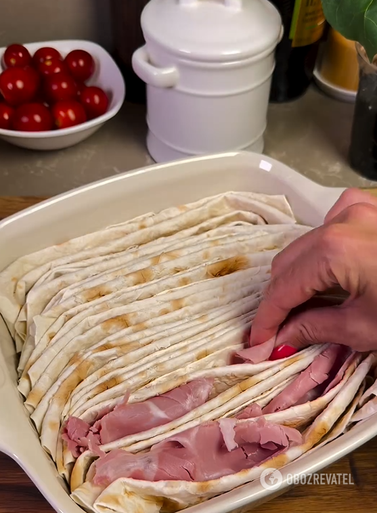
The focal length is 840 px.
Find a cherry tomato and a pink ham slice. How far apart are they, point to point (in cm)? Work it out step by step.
Cherry tomato: at (32, 118), depth: about 84.0 cm
Pink ham slice: at (200, 453), depth: about 59.7 cm
Offset across the image: about 32.2 cm
Depth offset = 84.0 - 59.7 = 24.3 cm
Total distance = sqrt(offset across the image^2 + depth offset^2) = sqrt(32.2^2 + 24.3^2) = 40.3 cm
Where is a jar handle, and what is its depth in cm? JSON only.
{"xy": [153, 70], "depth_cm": 76.1}
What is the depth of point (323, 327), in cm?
62.7
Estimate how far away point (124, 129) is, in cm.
93.5
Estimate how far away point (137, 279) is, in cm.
70.4
